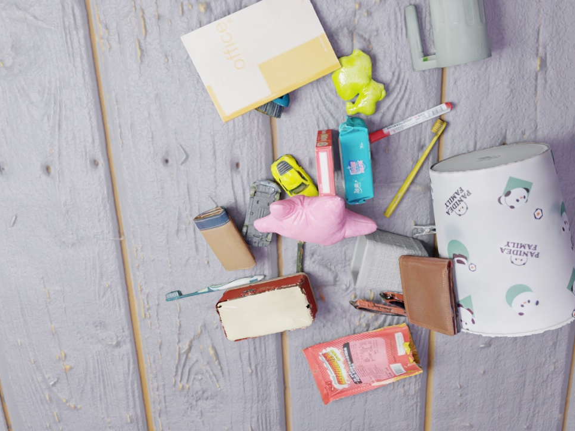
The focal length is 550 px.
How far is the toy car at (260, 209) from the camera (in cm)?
95.5
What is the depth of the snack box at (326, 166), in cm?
86.6
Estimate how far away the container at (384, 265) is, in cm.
95.6
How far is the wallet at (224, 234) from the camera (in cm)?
95.5
